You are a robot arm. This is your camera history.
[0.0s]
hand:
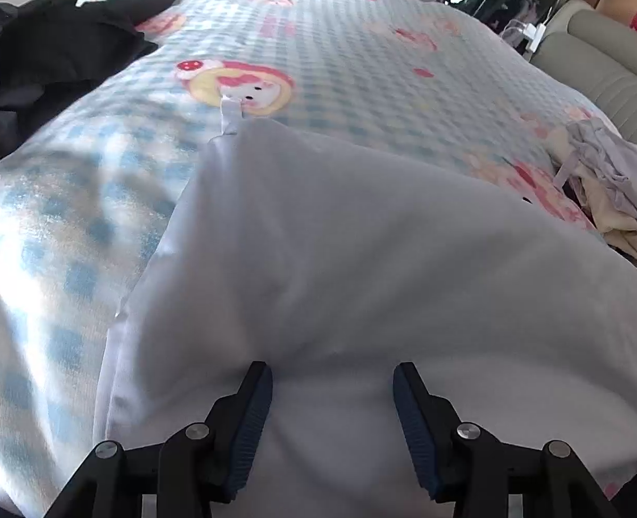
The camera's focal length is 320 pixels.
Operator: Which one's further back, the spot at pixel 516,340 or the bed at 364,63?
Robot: bed at 364,63
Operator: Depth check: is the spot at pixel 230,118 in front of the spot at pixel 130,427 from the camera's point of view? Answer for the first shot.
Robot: No.
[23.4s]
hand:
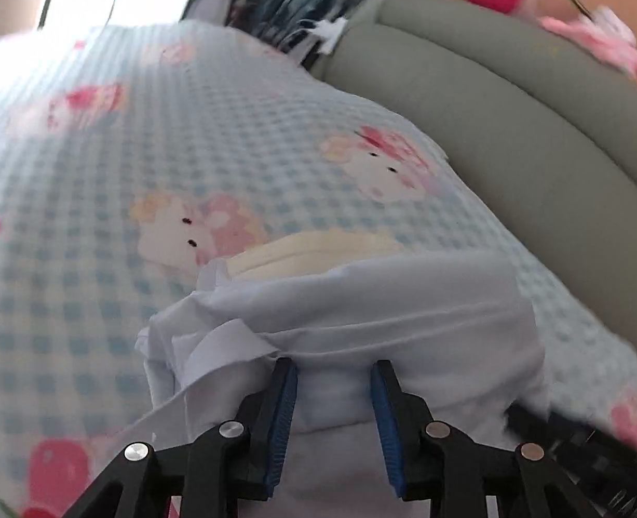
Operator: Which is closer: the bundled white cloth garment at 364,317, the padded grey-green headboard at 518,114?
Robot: bundled white cloth garment
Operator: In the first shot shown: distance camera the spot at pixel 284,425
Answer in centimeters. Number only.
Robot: 10.0
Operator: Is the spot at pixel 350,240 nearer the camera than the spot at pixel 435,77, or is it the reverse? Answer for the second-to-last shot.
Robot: spot at pixel 350,240
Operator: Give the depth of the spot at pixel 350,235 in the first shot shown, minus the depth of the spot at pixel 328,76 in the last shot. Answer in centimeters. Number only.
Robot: -96.0
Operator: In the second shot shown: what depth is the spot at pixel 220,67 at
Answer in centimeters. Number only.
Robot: 60.1
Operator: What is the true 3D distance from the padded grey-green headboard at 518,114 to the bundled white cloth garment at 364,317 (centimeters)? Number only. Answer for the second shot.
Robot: 72.3
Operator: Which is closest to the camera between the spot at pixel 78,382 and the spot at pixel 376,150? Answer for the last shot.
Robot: spot at pixel 78,382
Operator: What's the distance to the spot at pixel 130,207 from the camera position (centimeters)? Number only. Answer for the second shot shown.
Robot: 27.7
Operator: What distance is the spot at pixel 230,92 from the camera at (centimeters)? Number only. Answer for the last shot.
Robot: 53.4
